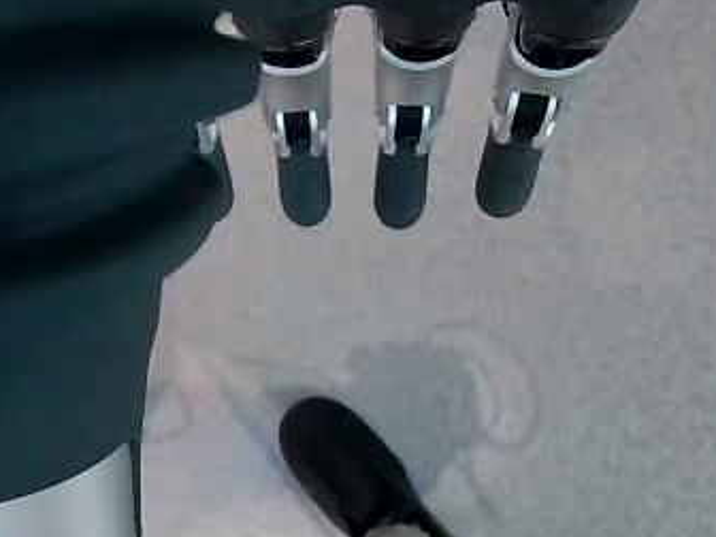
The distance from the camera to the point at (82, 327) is 0.101 m.
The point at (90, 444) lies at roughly 0.128 m from the camera.
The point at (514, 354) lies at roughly 0.537 m from the camera.
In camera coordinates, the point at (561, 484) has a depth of 0.509 m.
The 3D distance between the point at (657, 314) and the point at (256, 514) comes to 0.356 m.
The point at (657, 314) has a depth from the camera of 0.535 m.
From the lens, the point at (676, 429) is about 0.513 m away.
